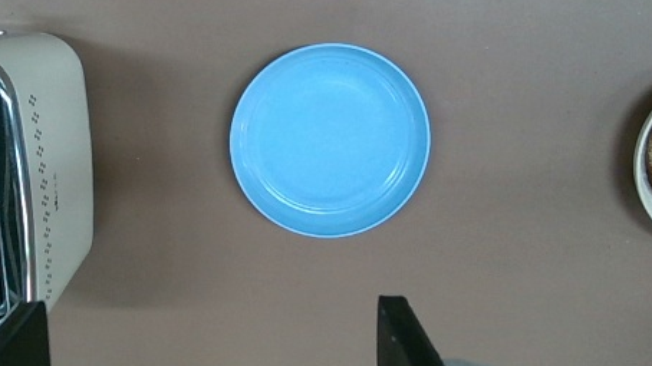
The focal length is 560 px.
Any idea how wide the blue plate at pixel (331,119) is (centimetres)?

About 20.0cm

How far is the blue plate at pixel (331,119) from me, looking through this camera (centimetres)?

About 56.3cm

